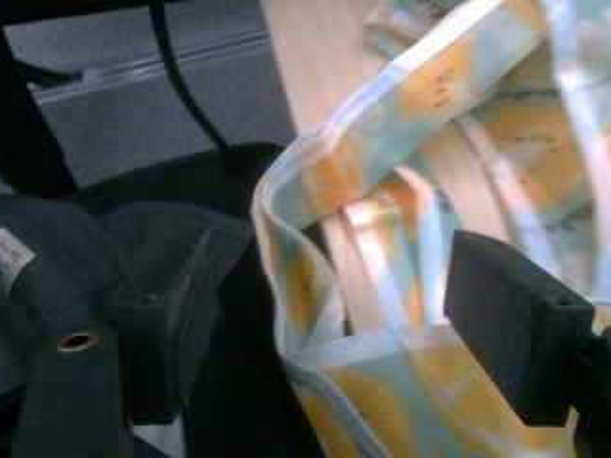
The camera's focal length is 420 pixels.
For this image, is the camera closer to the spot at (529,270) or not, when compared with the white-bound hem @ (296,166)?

yes

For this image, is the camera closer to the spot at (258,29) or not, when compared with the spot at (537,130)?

no

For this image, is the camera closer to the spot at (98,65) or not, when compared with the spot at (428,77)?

no

